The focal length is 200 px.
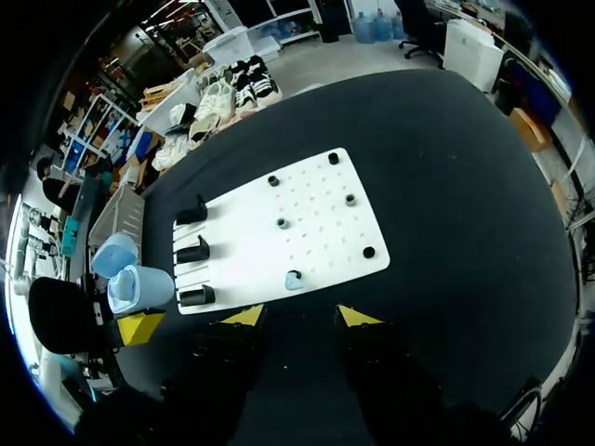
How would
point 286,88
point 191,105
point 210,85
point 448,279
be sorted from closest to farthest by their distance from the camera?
point 448,279, point 191,105, point 210,85, point 286,88

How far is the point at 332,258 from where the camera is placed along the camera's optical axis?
0.663 ft

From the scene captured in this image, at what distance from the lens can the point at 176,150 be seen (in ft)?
2.370

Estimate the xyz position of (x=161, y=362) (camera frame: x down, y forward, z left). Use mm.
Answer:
(250, 241, 270)

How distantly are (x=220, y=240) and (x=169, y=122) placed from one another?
3.527 feet

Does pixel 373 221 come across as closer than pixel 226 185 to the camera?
Yes

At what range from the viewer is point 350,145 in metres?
0.241

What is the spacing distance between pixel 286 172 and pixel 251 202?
6.0cm

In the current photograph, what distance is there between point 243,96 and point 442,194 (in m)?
0.817

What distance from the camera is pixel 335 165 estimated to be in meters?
0.229

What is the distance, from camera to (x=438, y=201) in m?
0.189

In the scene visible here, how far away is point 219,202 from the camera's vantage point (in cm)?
26.8

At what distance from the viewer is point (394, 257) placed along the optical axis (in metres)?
0.190

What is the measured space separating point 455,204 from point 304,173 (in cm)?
19.4

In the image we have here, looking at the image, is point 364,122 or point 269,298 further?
point 364,122

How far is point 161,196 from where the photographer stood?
0.346 metres

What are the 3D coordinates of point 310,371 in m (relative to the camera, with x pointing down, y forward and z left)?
(0.156, 0.182, -0.009)

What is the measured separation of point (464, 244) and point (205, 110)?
97.8 cm

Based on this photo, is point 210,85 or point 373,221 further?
point 210,85

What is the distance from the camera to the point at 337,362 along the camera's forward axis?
0.583 feet

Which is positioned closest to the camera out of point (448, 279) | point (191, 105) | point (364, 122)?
point (448, 279)

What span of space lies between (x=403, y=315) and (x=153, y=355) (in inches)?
17.32

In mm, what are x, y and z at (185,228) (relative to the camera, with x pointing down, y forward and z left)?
(-8, 279, 188)
